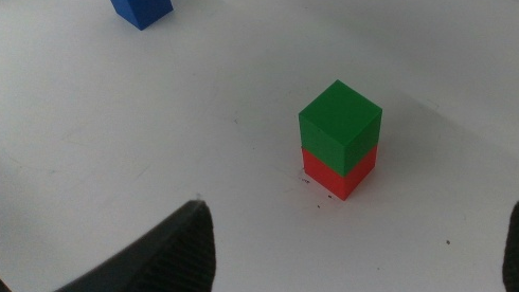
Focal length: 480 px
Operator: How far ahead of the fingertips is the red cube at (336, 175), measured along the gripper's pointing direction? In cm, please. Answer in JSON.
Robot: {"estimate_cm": 28.0}
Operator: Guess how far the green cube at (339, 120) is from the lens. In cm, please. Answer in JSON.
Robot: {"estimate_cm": 38.7}
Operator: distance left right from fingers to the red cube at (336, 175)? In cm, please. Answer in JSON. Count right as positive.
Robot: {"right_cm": -0.3}
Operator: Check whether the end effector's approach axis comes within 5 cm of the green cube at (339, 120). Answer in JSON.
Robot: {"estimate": false}
